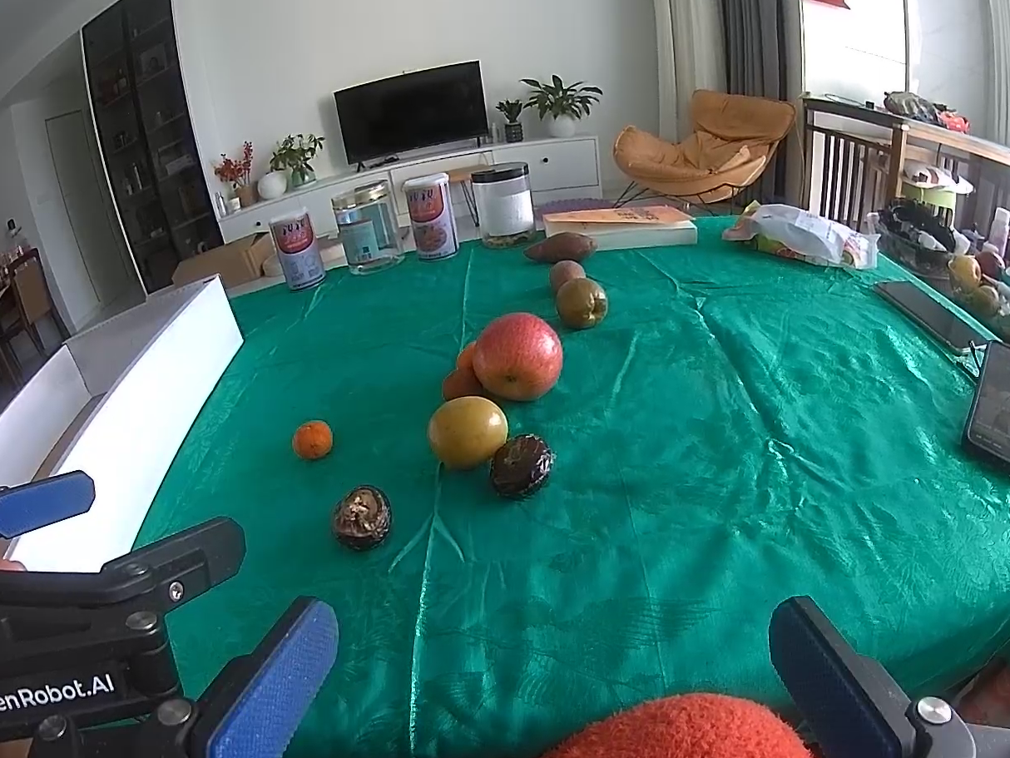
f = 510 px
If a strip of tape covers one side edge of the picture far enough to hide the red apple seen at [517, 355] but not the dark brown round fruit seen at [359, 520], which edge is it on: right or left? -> right
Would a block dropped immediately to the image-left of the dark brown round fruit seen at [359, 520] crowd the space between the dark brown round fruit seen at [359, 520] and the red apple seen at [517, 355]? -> no
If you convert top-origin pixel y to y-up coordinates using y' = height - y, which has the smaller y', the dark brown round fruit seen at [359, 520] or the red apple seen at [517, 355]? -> the dark brown round fruit
